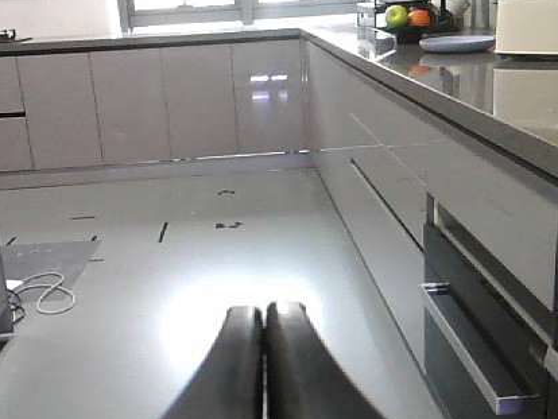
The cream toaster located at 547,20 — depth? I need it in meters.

1.48 m

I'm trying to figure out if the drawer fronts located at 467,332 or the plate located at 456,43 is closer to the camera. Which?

The drawer fronts

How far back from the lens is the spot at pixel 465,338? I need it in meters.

1.24 m

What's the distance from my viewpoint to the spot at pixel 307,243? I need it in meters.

2.77 m

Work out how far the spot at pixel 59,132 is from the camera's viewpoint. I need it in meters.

3.74 m

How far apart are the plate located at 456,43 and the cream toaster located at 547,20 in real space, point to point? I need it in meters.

0.36 m

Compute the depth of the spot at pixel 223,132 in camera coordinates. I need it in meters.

3.86 m

